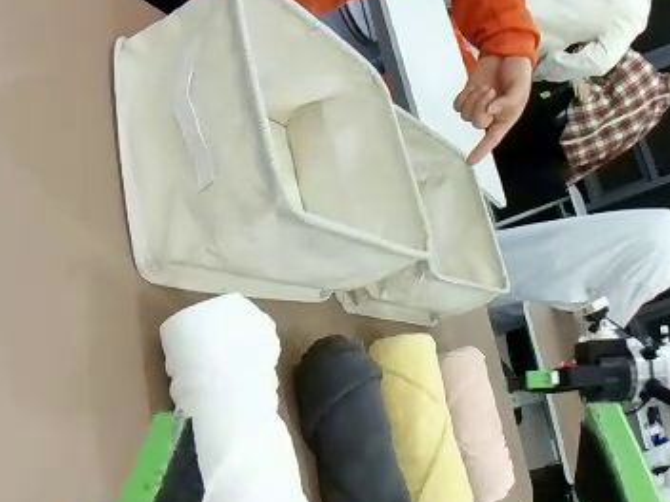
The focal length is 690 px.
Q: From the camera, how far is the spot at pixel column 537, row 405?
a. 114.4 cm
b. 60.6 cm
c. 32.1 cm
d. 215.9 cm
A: d
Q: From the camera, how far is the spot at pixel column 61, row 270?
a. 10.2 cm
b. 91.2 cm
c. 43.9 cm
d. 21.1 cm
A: c
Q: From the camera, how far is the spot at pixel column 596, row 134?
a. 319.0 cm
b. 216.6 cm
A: a
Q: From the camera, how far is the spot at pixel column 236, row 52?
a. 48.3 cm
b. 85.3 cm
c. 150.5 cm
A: a
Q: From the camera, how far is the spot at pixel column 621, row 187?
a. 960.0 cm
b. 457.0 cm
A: b
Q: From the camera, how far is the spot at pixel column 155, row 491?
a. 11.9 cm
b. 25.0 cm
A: a
